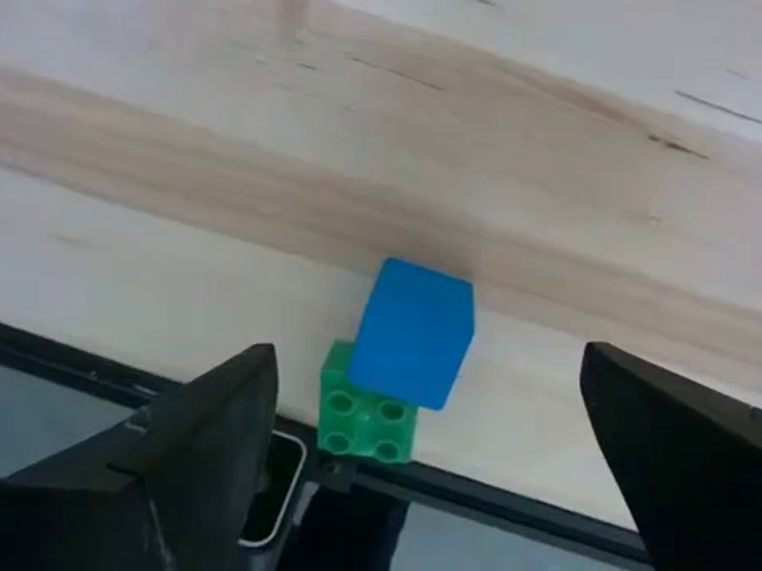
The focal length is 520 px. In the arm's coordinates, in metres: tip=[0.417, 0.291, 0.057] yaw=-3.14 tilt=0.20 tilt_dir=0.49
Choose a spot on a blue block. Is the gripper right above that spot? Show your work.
Blue block: pixel (415, 335)
Where the gripper would land: (462, 259)
Error right in the image ~ -0.010 m
Error up in the image ~ -0.011 m
Image right, in the arm's axes = (cos(yaw), sin(yaw)) = (cos(-3.14), sin(-3.14)) = (-1.000, -0.002)
Image up, in the arm's axes = (-sin(yaw), cos(yaw)) = (0.002, -1.000)
Move = error right * image right + error up * image up = -0.010 * (-1.000, -0.002) + (-0.011) * (0.002, -1.000) = (0.010, 0.011) m
Goal = tip + move = (0.417, 0.291) + (0.010, 0.011) = (0.427, 0.302) m
Length of the move = sqrt(0.010**2 + 0.011**2) = 0.015 m
Lined up (within 0.02 m)? 0.015 < 0.02, so yes
